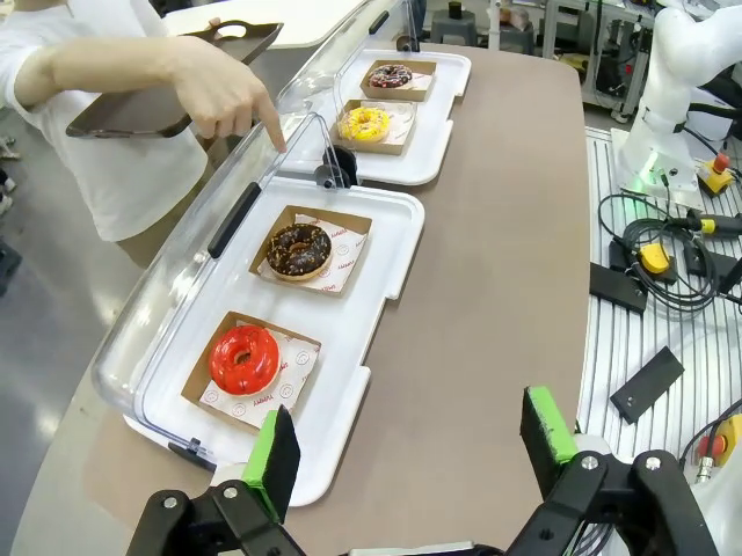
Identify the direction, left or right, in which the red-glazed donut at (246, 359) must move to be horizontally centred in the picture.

right

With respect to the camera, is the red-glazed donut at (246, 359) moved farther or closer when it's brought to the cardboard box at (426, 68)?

farther

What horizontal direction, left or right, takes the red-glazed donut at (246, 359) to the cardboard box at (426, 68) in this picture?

right

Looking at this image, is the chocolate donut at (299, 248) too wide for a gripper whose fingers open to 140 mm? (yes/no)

no

